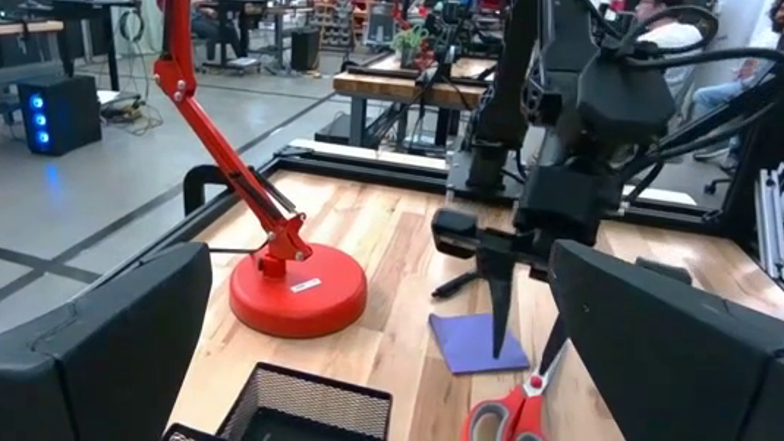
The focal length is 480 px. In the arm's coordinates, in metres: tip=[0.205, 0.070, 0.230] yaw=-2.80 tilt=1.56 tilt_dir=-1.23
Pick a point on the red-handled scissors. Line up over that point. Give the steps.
Red-handled scissors: pixel (507, 413)
Going straight down, the gripper lands: below the image
Error right in the image: about 0.133 m
Error up in the image: about 0.196 m
Image right, in the arm's axes = (cos(yaw), sin(yaw)) = (cos(-2.80), sin(-2.80)) = (-0.942, -0.335)
Image up, in the arm's axes = (-sin(yaw), cos(yaw)) = (0.335, -0.942)
Move = error right * image right + error up * image up = 0.133 * (-0.942, -0.335) + 0.196 * (0.335, -0.942) = (-0.060, -0.229) m
Goal = tip + move = (0.205, 0.070) + (-0.060, -0.229) = (0.145, -0.159) m
Length of the move = sqrt((-0.060)^2 + (-0.229)^2) = 0.237 m
Lined up before moving (within 0.02 m)? 0.237 >= 0.02, so no
